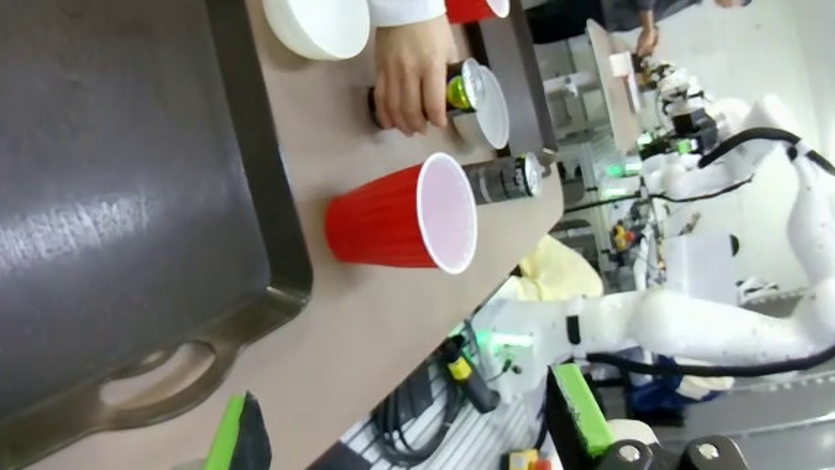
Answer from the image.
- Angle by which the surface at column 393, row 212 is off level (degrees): 79°
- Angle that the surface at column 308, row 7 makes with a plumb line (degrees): 88°
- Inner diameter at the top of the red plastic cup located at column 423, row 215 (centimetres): 9 centimeters
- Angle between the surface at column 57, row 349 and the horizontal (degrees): 1°
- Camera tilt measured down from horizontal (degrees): 30°
